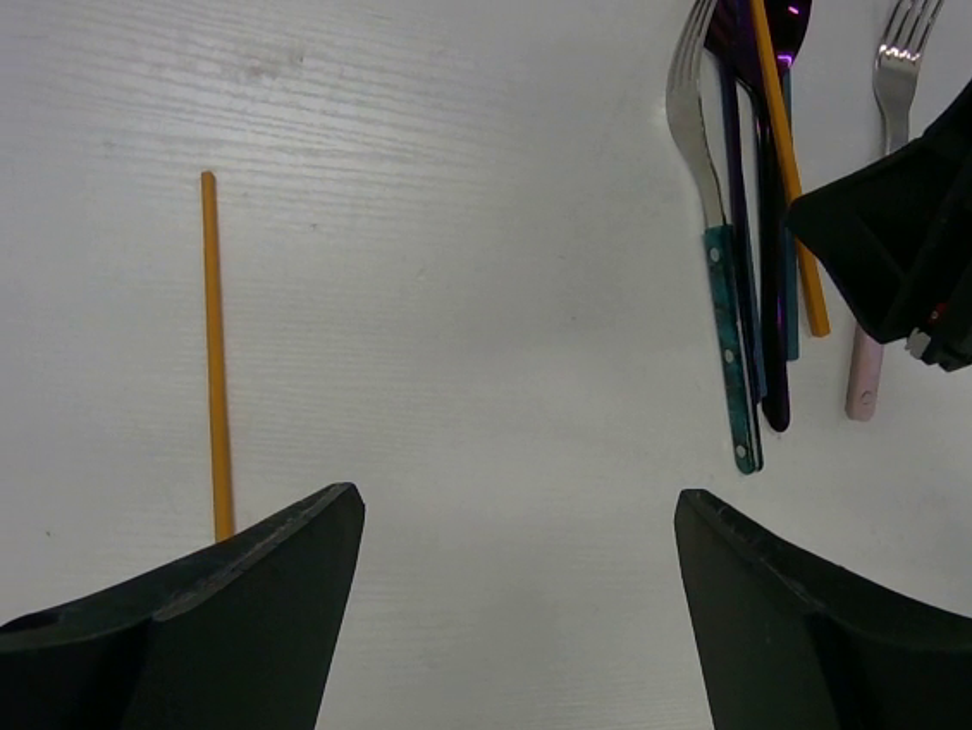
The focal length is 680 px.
(1) Horizontal alignment with the teal-handled fork requires moving which way, left or right?
Solution: right
(2) How far is it, along the gripper's heading, from the fingertips to the orange stick located at column 212, row 257?
Solution: 5.1 in
(3) From the tips of the fingers, how far forward along the approach axis is the teal-handled fork?
Solution: 8.5 in
(4) From the wrist camera view, is the orange stick located at column 212, row 257 on the gripper's left side? Return a boolean.
Solution: true
